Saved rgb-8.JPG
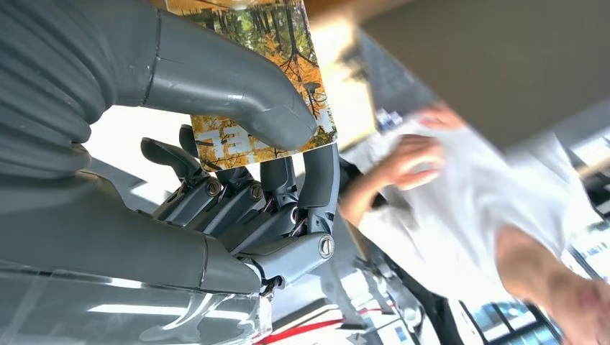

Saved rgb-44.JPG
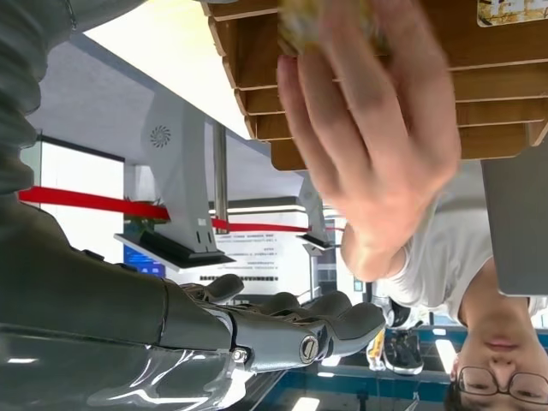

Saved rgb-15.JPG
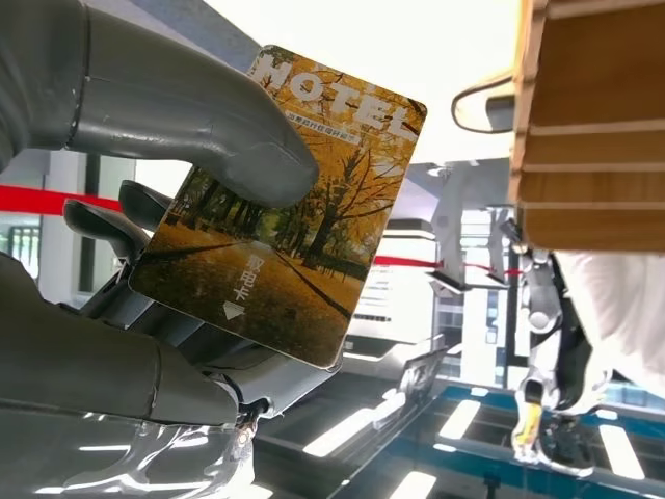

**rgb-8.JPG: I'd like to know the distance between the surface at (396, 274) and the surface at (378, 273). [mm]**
106

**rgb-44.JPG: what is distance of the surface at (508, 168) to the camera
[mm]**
314

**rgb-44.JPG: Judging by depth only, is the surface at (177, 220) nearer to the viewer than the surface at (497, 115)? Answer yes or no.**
no

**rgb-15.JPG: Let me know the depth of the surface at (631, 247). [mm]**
225

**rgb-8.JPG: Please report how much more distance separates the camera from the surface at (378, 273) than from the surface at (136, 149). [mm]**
1497

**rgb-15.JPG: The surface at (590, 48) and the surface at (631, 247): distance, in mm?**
103

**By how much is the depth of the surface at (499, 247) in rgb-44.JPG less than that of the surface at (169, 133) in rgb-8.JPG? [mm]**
90

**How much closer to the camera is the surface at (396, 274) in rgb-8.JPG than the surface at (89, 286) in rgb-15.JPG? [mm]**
1494

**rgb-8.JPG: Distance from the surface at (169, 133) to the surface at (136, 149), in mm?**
46

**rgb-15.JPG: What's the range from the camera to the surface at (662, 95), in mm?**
161

